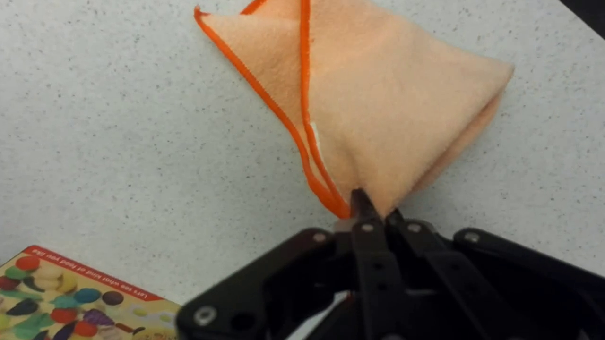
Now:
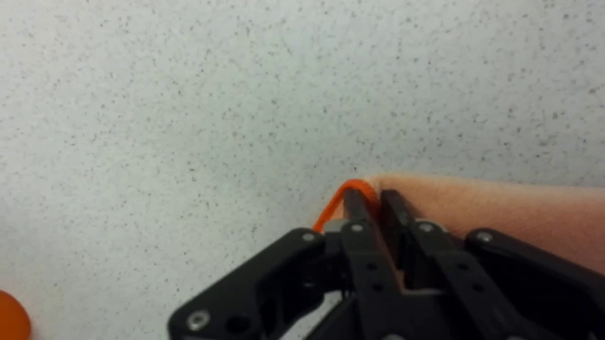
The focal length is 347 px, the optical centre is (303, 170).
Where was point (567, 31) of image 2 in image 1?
out of view
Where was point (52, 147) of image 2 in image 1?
out of view
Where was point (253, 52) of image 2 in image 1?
out of view
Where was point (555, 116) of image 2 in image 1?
out of view
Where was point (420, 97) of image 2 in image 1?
out of view
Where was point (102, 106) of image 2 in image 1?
out of view
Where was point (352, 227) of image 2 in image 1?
on the gripper
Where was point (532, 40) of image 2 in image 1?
out of view
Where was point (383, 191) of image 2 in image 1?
moved
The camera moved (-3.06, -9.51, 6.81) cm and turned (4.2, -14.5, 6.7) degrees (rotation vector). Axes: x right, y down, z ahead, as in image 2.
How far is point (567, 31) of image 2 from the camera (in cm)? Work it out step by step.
Same point in image 1: out of view, so can't triangulate
Depth by eye ≈ 13.8 cm
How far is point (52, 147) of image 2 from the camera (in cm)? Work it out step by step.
Same point in image 1: out of view, so can't triangulate
Depth by eye ≈ 22.2 cm
